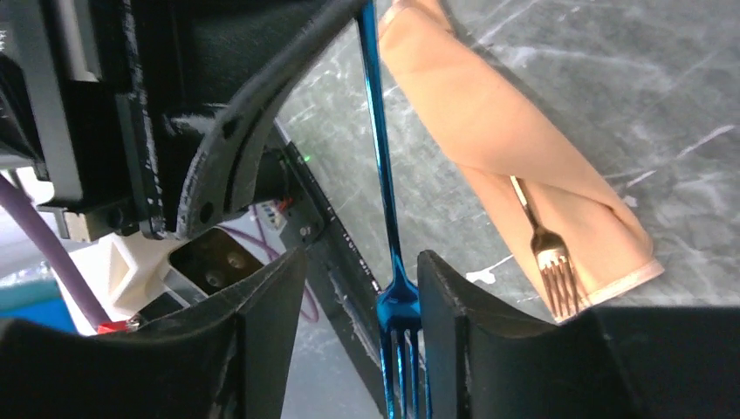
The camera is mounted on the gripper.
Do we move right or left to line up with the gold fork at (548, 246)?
right
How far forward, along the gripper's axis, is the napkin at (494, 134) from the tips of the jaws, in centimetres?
12.7
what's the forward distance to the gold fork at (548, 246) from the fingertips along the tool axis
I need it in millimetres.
70
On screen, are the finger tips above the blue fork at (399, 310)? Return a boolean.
true
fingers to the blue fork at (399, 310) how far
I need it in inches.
1.0
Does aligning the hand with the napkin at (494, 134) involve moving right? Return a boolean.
true
